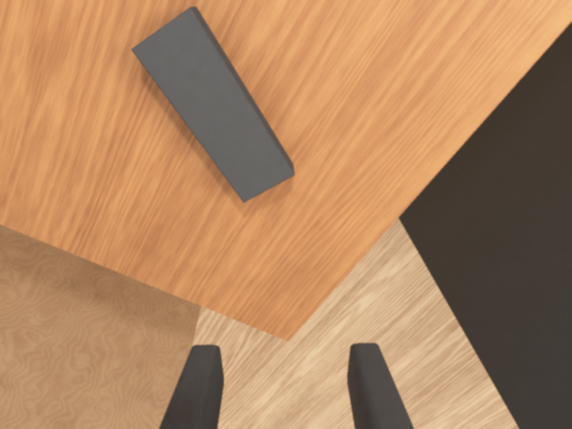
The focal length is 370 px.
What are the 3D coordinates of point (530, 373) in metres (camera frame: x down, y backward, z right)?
(0.213, -0.500, 0.326)

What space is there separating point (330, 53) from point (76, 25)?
0.15 meters

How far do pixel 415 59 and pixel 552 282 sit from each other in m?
0.46

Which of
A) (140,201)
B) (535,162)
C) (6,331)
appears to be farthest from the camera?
(535,162)

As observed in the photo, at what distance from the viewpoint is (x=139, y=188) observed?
0.876 feet

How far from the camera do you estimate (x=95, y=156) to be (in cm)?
25.4

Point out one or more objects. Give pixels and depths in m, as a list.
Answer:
- block [214,103]: 0.218 m

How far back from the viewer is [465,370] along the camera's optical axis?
148.2cm

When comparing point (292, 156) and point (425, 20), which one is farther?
point (292, 156)

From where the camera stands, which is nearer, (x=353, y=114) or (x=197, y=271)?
(x=353, y=114)

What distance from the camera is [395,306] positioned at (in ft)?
4.24

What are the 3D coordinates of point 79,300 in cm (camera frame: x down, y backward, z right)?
(15.3, -66.3, -36.6)

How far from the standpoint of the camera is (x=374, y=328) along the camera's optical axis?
52.96 inches

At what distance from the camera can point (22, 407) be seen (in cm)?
49.7

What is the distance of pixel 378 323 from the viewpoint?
1.33m

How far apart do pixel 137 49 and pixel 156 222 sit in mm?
125

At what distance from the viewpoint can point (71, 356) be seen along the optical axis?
583 millimetres

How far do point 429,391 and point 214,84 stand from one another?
1.68m
